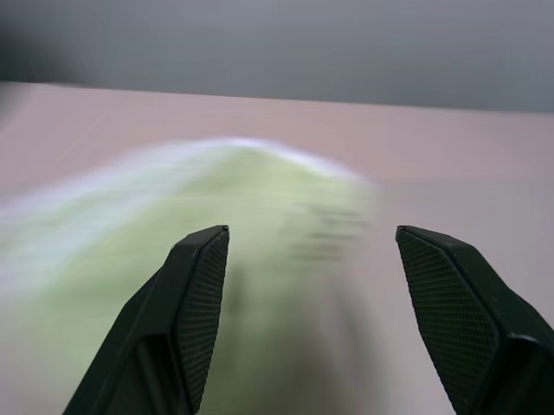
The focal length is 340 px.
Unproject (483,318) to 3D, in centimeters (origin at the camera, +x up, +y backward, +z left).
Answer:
(-2.1, -6.3, -3.9)

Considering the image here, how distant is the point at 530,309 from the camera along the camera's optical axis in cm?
6.2

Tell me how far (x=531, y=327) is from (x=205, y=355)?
64 millimetres

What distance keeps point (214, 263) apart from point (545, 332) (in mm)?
68

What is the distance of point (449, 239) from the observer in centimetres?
8.2

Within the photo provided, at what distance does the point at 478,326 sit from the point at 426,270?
0.88 inches

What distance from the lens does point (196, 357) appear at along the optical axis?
2.77 inches

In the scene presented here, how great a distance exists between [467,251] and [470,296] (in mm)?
13

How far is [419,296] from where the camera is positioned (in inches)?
3.55

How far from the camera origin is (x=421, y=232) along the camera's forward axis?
3.63 inches

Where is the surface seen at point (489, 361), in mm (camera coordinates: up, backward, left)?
(-28, -61, -39)

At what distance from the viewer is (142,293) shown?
2.60 inches

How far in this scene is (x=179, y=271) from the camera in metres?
0.071

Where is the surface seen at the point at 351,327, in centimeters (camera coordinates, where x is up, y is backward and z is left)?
(-5.3, -15.1, -3.3)

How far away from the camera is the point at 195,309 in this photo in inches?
2.75

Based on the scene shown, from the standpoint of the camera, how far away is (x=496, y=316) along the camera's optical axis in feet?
0.201
